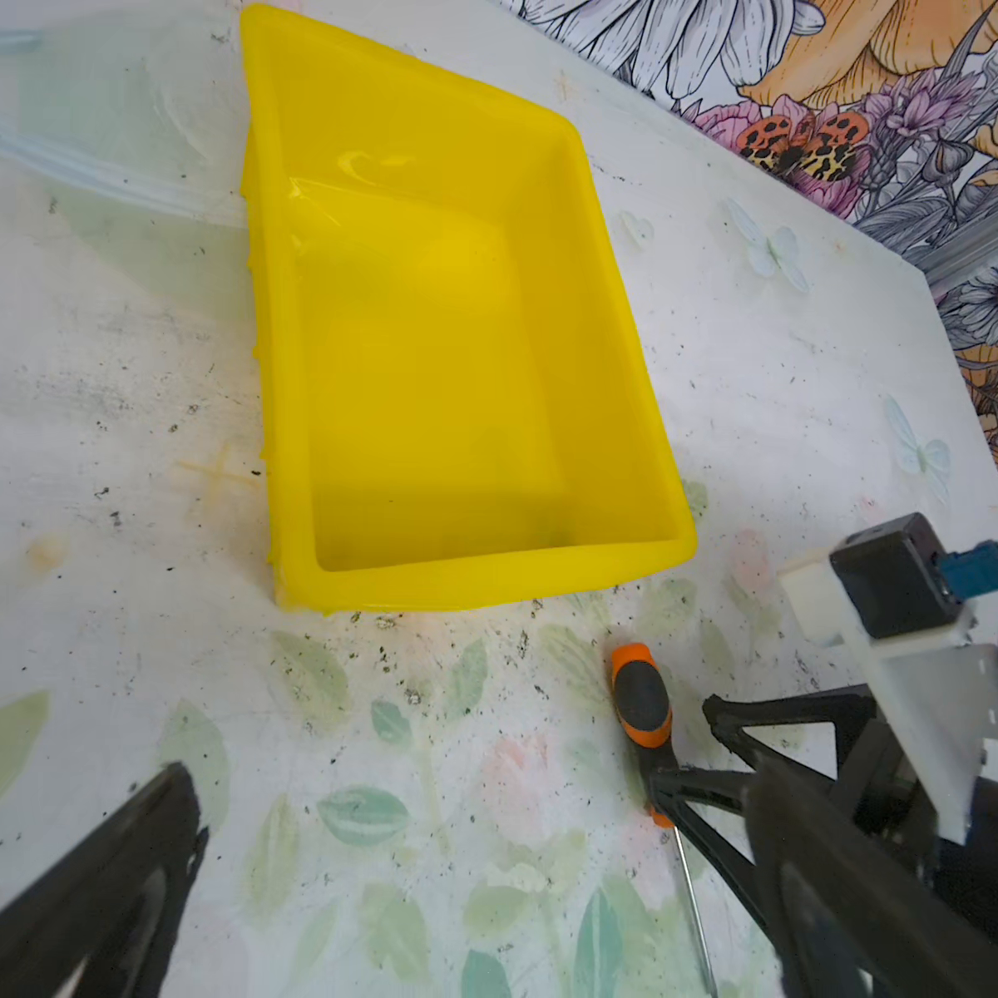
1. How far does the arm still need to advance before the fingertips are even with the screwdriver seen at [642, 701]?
13.7 cm
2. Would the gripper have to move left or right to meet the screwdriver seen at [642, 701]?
right
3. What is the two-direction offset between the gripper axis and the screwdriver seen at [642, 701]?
right: 8.3 cm / down: 12.4 cm
